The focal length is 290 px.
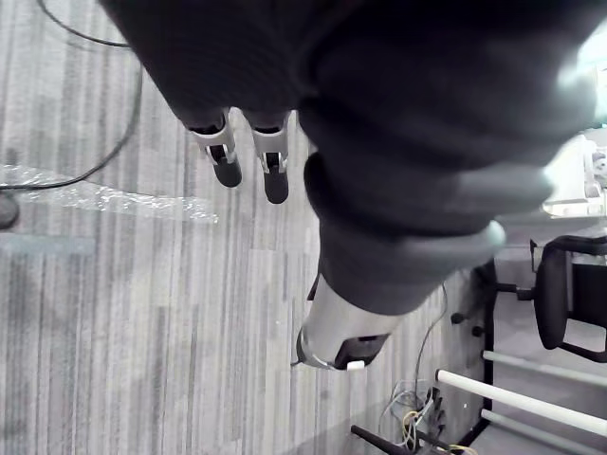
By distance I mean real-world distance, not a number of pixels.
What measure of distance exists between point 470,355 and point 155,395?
1888mm

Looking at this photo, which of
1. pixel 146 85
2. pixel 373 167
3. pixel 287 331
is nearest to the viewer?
pixel 373 167

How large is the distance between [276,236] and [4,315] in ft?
1.88

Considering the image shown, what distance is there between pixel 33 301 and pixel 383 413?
49.27 inches

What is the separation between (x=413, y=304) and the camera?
0.311ft

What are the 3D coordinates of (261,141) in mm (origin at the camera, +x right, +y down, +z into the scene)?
(-26, -51, 152)

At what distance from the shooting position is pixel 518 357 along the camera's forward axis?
188.1 centimetres

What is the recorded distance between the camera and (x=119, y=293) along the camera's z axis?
22.97 inches

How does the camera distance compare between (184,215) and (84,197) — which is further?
(184,215)

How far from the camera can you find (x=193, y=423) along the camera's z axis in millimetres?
689

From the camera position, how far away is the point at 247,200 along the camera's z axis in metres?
0.78

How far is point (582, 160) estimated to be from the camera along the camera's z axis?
135.3cm

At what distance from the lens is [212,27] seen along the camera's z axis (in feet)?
0.21

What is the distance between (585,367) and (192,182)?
7.327 feet

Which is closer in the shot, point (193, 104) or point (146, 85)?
point (193, 104)

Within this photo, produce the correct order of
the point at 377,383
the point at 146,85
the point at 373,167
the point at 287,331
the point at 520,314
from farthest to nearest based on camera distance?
the point at 520,314
the point at 377,383
the point at 287,331
the point at 146,85
the point at 373,167

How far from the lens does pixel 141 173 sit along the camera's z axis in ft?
1.98

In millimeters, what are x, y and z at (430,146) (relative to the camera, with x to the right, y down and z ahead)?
(23, -18, 56)

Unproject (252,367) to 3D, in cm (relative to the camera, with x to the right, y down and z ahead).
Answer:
(-16.3, 36.7, 80.5)

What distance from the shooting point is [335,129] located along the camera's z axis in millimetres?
63

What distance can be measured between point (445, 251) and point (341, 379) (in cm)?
111.1

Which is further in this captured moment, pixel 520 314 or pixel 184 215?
pixel 520 314

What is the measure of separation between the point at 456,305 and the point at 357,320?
180.6 centimetres
